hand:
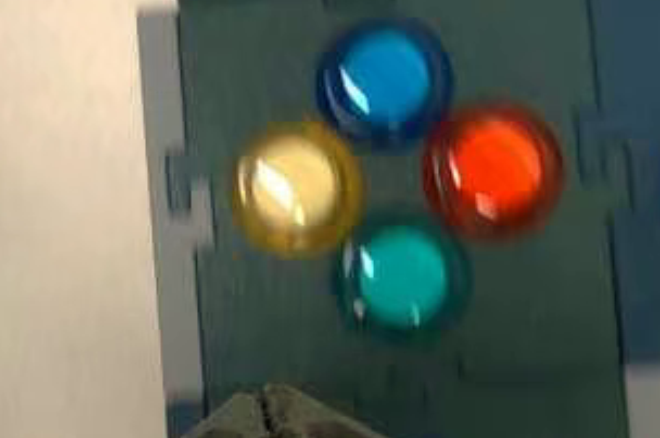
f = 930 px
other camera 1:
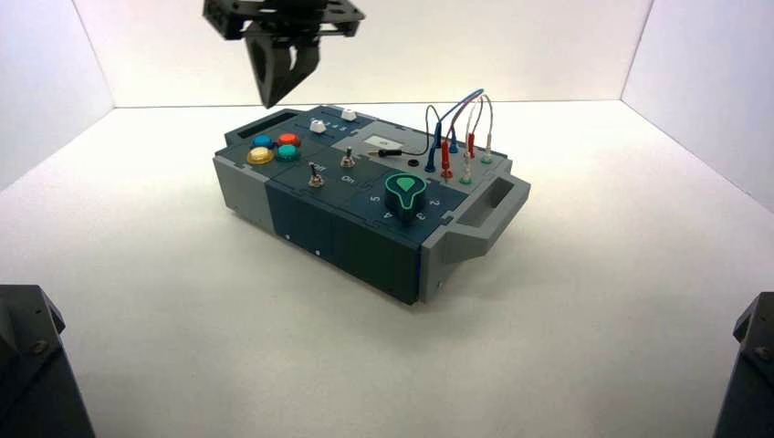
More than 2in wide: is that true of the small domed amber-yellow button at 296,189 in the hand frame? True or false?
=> False
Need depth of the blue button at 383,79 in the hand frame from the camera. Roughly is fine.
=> About 9in
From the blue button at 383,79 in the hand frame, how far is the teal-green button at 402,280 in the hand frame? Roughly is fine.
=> About 2in
